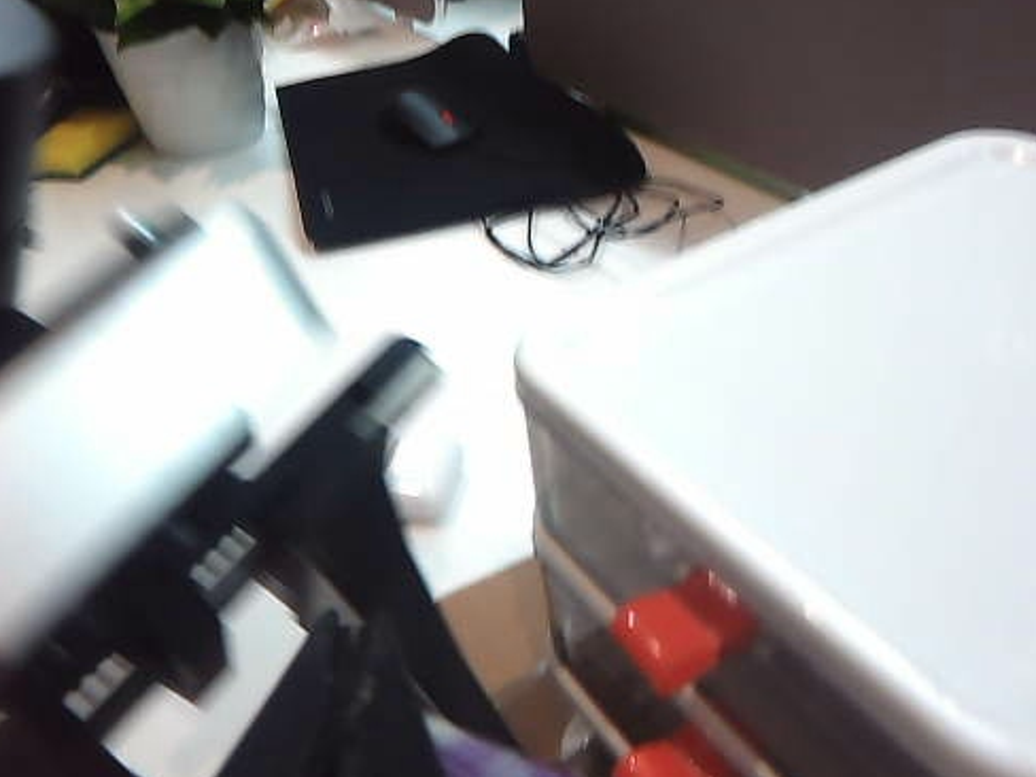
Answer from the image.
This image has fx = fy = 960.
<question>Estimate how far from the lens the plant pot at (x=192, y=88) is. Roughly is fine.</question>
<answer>91 cm</answer>
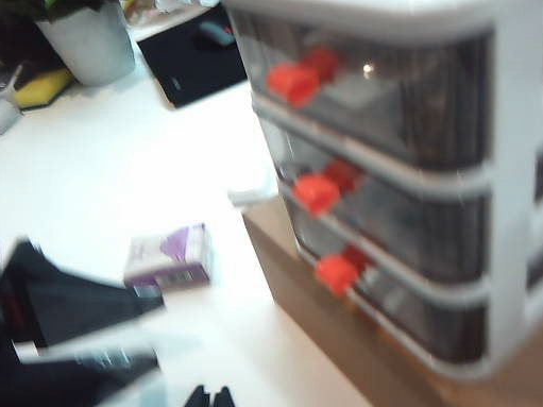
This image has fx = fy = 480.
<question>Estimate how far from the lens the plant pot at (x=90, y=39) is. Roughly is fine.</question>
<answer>86 cm</answer>
